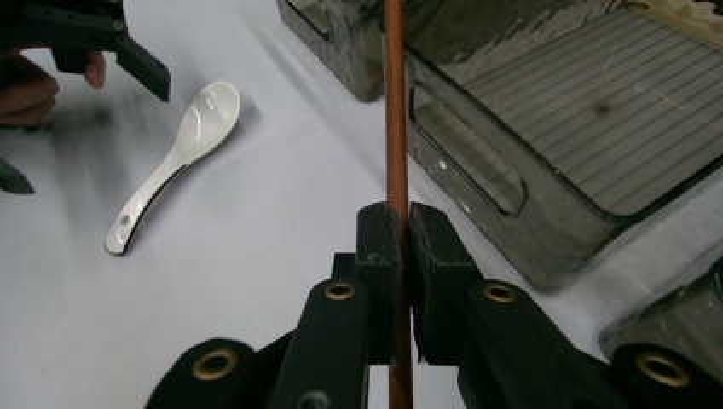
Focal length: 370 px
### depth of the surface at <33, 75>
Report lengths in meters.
roughly 0.246 m

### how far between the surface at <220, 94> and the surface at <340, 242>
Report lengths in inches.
roughly 5.6 in

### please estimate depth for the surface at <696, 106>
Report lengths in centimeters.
roughly 24.3 cm

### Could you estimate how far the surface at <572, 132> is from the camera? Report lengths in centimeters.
roughly 24.0 cm

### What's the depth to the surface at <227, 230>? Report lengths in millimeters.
roughly 224 mm

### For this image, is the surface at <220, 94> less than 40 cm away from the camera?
yes

